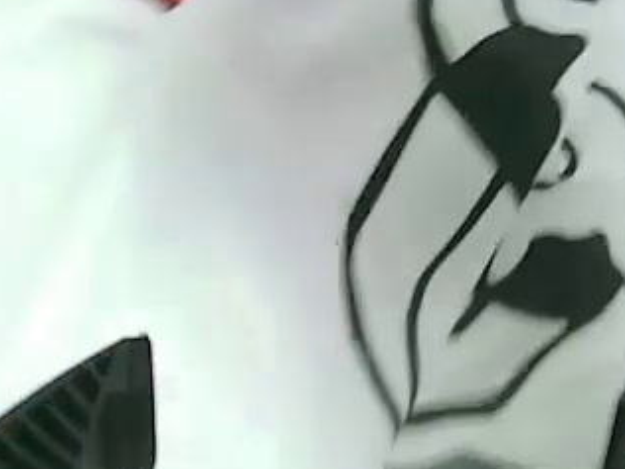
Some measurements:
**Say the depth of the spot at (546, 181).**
20.5 cm.

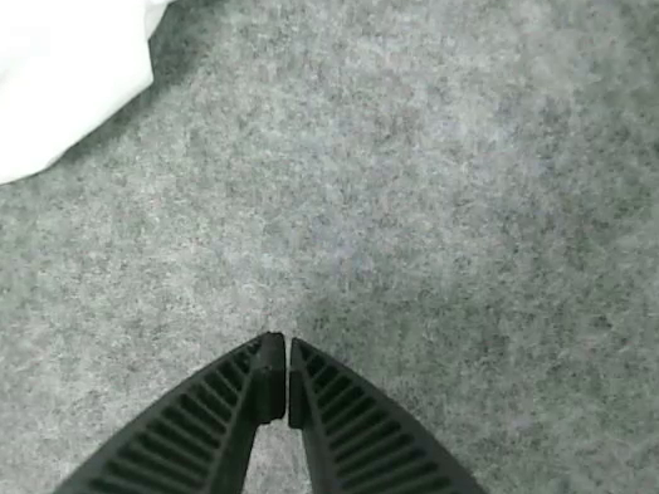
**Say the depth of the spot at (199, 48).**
15.0 cm.

